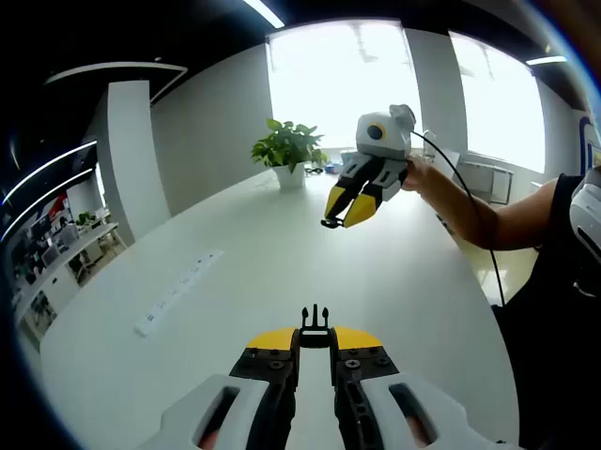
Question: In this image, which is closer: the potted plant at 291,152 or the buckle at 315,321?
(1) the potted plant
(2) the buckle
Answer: 2

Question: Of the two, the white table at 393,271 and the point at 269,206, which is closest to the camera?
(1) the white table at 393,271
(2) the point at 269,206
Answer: 1

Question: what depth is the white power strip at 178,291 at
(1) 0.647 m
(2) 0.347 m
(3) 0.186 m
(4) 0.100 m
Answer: 2

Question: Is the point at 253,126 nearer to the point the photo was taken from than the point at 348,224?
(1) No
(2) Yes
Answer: 1

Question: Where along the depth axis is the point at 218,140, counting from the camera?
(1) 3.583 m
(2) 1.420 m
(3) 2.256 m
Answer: 3

